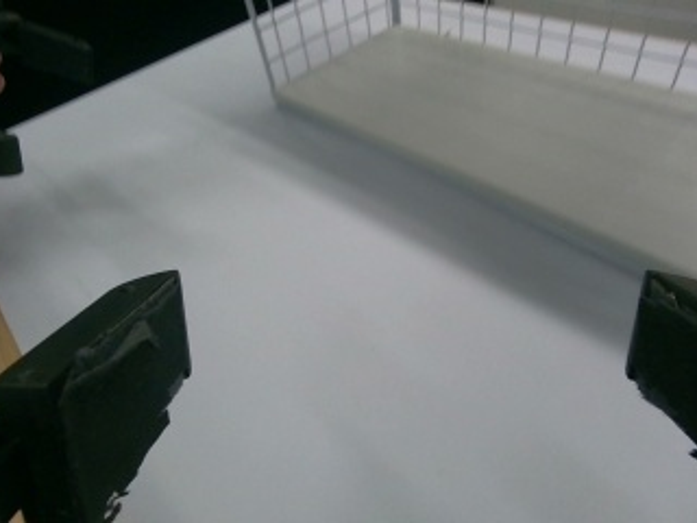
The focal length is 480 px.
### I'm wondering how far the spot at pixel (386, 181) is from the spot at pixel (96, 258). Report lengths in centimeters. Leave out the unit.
19.6

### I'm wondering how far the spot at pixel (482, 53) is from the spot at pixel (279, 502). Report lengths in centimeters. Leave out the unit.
35.9

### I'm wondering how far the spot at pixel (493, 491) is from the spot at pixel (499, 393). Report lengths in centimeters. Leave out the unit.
4.1

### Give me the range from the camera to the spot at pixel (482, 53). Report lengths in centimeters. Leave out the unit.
38.5

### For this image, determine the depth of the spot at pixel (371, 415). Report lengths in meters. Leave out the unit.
0.208

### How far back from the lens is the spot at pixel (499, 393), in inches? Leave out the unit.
8.0

